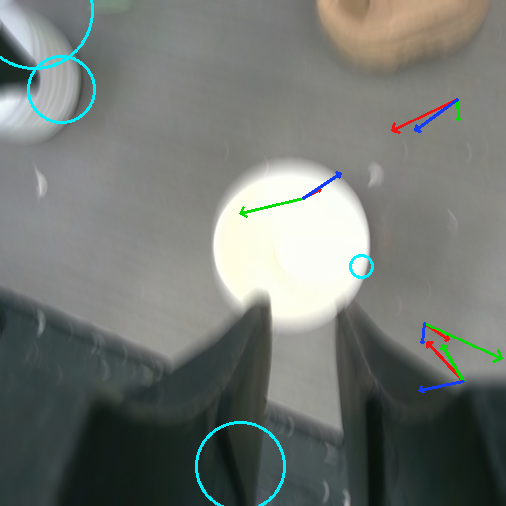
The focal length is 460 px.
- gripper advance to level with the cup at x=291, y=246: 14 cm.
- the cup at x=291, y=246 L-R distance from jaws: 1 cm left.
